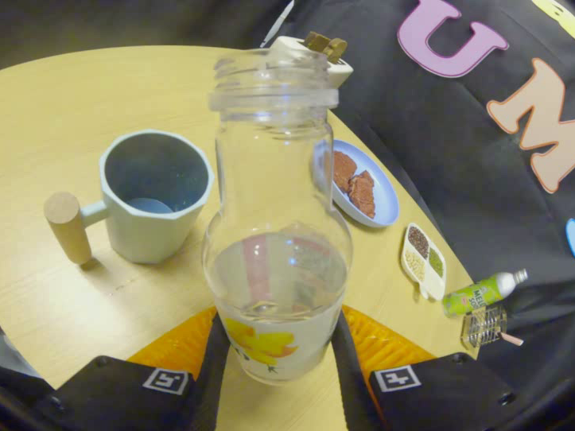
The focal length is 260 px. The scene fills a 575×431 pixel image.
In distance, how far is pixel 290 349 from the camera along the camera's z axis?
0.103 meters

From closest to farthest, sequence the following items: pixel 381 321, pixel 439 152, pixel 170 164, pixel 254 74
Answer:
pixel 254 74, pixel 170 164, pixel 381 321, pixel 439 152

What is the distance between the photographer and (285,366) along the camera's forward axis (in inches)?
4.48

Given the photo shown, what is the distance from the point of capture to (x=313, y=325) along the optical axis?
9.8 centimetres

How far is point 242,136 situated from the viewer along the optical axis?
0.074 metres

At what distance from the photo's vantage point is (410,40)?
518 mm

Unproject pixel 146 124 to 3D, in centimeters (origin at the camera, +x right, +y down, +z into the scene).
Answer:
(-20.1, -14.8, 31.2)

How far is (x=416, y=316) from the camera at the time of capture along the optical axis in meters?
0.362

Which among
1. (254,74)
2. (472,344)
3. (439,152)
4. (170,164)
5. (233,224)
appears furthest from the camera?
(439,152)

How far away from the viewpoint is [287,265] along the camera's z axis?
3.40 inches

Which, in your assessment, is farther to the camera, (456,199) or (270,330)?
(456,199)

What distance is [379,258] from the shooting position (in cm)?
39.2

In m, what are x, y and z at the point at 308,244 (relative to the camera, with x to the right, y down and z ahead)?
(0.007, 0.011, 0.087)

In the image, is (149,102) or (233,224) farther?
(149,102)

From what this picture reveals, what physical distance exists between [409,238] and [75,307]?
501 mm

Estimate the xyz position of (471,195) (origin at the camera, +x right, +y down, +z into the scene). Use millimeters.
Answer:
(533, -62, 618)

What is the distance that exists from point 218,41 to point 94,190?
0.787 metres

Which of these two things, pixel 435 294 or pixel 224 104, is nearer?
pixel 224 104

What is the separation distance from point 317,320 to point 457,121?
2.408 feet

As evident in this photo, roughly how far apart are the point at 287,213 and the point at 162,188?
192mm

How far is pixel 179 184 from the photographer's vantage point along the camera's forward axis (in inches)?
8.48

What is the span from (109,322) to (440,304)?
20.26 inches

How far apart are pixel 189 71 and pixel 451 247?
90.8cm
